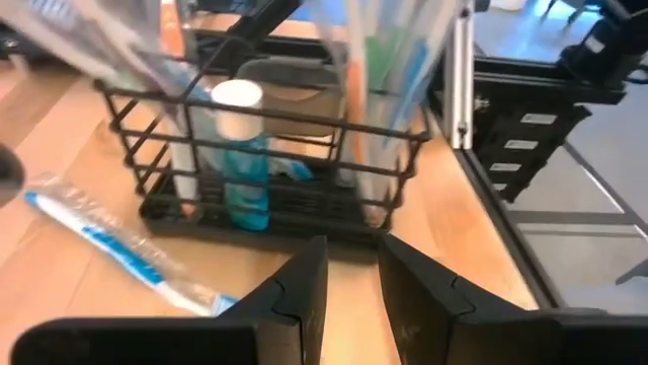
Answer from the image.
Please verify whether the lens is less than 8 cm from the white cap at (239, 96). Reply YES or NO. NO
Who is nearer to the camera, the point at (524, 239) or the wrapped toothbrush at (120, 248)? wrapped toothbrush at (120, 248)
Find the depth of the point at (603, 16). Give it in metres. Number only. 0.399
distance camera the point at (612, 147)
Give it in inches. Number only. 78.4
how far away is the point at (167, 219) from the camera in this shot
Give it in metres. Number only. 0.203
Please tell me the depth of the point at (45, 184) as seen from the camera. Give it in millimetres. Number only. 226
